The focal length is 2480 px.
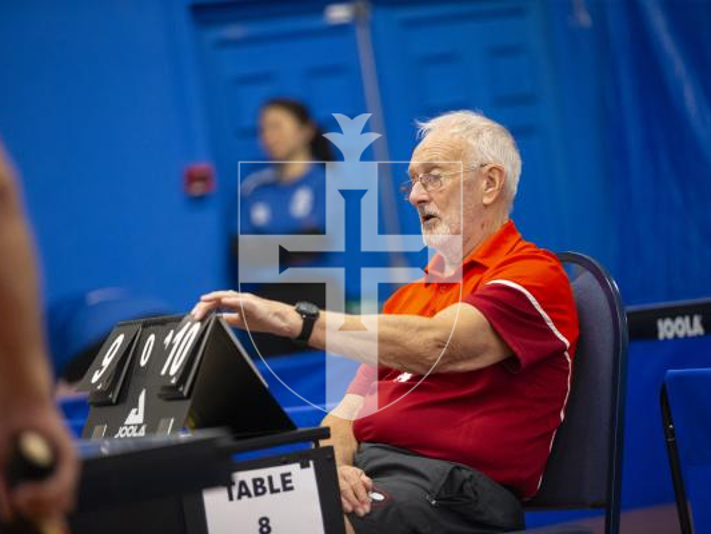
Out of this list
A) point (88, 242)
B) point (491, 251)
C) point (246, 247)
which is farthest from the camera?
point (88, 242)

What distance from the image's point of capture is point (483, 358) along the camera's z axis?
16.8 ft

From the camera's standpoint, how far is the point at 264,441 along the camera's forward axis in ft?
14.3

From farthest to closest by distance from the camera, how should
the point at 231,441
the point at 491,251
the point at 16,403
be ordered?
1. the point at 491,251
2. the point at 231,441
3. the point at 16,403

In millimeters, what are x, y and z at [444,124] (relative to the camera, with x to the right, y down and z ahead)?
(213, -339, 5903)

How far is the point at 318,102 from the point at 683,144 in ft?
7.46

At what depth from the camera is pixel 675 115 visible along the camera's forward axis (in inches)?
501

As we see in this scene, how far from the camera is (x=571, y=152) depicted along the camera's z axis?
47.4 feet

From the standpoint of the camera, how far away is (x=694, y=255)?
41.6ft

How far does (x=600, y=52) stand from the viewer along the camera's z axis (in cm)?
1407

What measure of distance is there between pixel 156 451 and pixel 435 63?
1136cm

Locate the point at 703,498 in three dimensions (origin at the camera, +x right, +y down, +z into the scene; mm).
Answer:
(734, 488, 5224)

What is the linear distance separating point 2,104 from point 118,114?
64cm

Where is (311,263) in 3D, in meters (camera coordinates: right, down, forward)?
(-0.16, -0.01, 8.85)

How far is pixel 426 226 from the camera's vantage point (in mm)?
5829

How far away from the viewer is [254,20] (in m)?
14.0

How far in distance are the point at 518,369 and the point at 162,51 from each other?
346 inches

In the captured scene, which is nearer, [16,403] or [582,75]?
[16,403]

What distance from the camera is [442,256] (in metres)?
5.93

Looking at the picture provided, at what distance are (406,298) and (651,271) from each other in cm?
680

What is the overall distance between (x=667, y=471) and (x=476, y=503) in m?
3.08

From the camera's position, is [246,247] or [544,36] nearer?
[246,247]

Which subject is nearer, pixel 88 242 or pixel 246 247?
pixel 246 247
